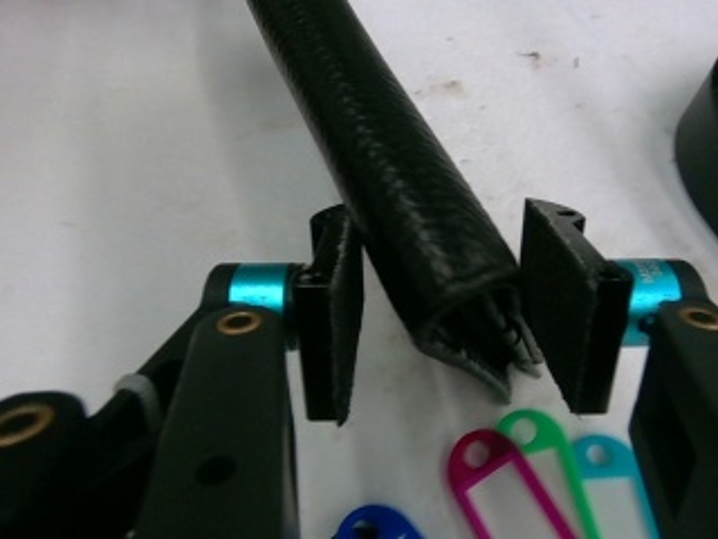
Q: From the camera, how far is the surface at (137, 156)?
A: 20.4 cm
Q: camera to the surface at (530, 192) distance pls
A: 18.8 cm
Q: What's the additional depth of the surface at (326, 201) compared with the surface at (357, 434)?
A: 4.9 cm
Q: Measure the straight-line distance from the surface at (369, 151) to the surface at (357, 434).
A: 7.8 cm
Q: I'm trying to figure out if the surface at (209, 266) or the surface at (369, 151) is closer to the camera. Which?
A: The surface at (369, 151)
